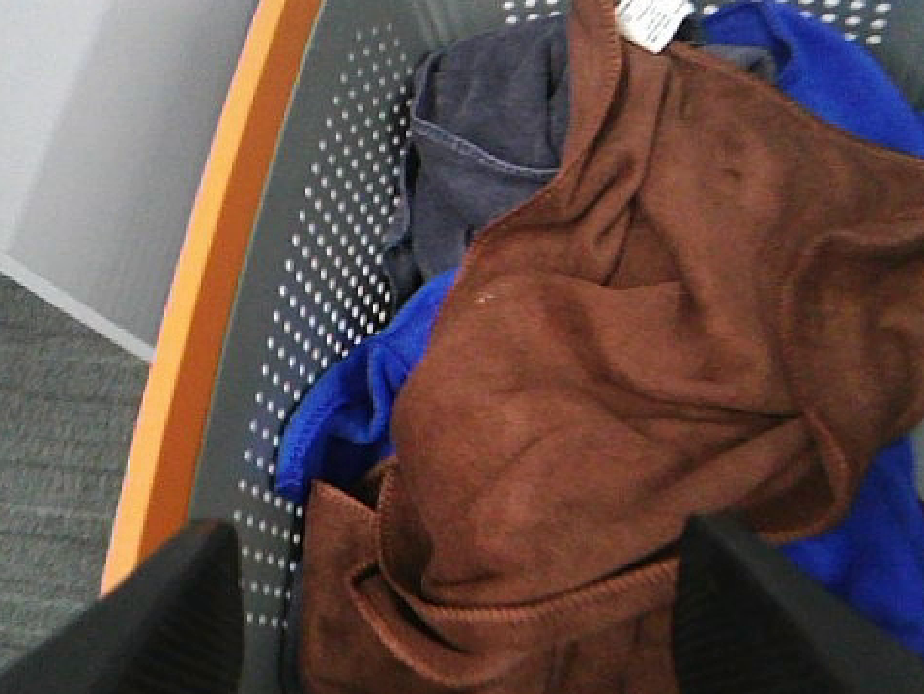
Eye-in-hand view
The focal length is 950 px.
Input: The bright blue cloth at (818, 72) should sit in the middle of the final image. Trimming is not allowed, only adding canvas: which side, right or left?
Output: Right.
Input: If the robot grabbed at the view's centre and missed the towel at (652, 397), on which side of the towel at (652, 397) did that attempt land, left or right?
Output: Left.
